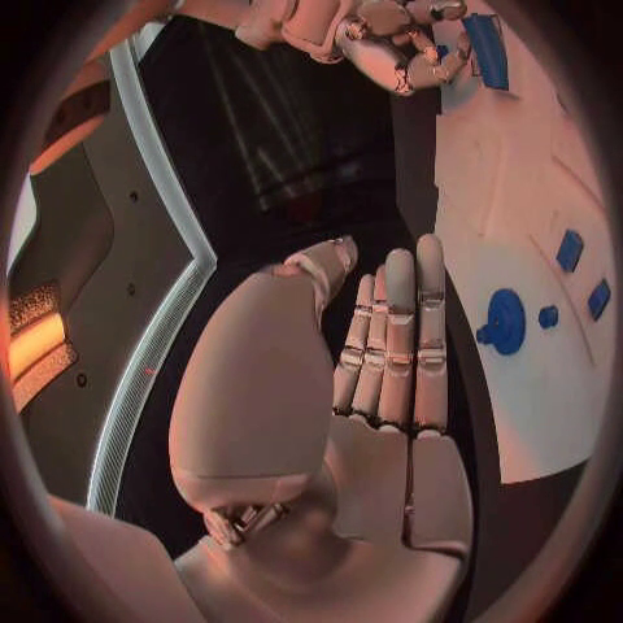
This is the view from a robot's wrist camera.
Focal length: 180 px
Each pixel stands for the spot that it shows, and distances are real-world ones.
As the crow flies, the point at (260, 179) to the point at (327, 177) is 19.6 in.
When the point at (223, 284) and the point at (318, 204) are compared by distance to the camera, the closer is the point at (318, 204).
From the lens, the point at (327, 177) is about 40.4 in away.
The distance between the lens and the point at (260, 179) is 43.8 in.
